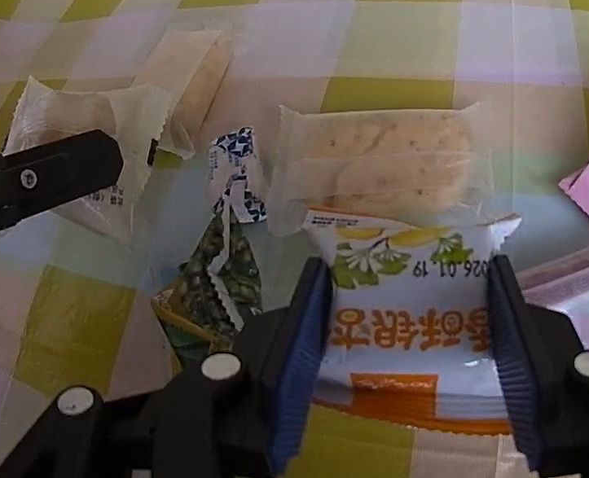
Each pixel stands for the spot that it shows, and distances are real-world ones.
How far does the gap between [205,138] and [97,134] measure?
0.248ft

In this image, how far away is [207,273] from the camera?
147 mm

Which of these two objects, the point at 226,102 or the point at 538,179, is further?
the point at 226,102

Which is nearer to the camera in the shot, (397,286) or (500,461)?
(397,286)

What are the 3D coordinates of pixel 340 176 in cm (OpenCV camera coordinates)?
(1.6, -2.2, 17.2)

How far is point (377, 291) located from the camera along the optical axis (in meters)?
0.11

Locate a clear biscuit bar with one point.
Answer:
[387, 154]

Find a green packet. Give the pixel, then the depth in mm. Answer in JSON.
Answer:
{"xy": [216, 287], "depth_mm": 145}

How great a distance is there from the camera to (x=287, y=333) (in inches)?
3.76

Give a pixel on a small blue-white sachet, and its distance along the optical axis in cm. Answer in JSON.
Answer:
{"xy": [237, 174], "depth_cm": 18.8}

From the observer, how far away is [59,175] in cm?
13.6

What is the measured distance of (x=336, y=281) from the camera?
4.65 inches

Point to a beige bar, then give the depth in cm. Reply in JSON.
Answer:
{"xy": [195, 76], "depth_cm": 21.4}

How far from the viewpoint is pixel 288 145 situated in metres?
0.18

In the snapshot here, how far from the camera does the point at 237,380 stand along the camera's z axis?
0.271ft

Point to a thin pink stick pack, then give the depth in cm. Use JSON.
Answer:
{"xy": [575, 271], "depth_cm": 13.9}

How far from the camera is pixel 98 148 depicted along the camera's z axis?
0.492 feet

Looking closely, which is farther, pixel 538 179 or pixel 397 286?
pixel 538 179

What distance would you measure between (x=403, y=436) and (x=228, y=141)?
12.6cm

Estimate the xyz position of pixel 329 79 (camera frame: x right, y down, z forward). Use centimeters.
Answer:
(1.5, -7.1, 21.8)

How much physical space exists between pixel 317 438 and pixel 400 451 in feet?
0.09

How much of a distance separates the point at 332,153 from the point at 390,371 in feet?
0.30
